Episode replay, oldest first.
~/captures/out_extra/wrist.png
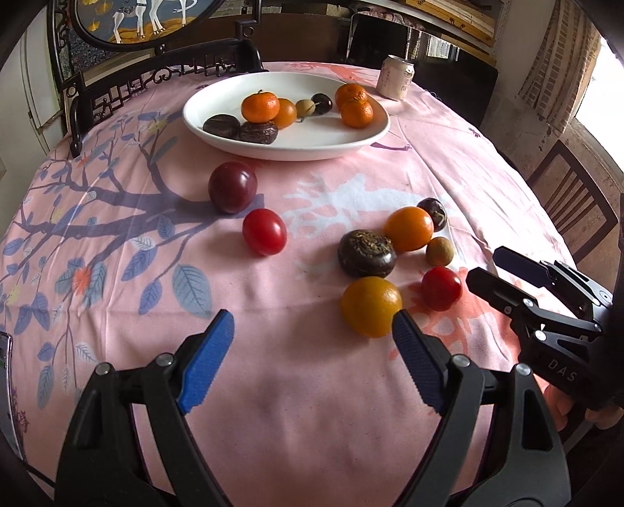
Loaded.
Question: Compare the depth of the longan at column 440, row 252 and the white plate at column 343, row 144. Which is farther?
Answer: white plate

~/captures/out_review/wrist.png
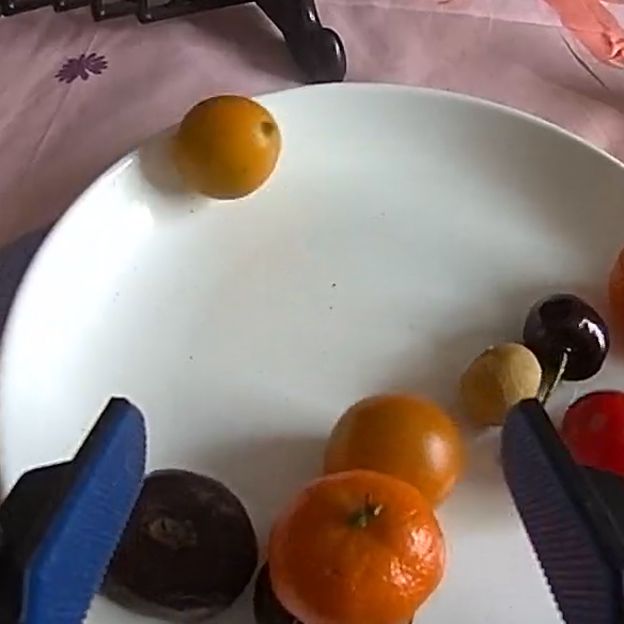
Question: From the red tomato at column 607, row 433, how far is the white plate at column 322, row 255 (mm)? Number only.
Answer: 119

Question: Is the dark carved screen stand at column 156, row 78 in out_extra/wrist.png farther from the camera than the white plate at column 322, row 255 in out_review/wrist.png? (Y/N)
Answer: Y

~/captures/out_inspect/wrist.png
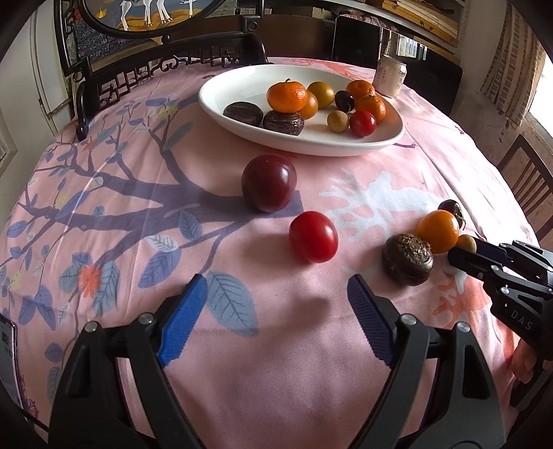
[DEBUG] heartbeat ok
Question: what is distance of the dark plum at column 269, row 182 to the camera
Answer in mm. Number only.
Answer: 135

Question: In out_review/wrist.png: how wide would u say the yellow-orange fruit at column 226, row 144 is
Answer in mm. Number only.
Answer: 39

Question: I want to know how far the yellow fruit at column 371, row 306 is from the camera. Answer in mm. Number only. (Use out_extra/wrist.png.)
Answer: 127

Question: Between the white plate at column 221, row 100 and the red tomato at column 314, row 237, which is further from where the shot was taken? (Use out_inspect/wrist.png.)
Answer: white plate

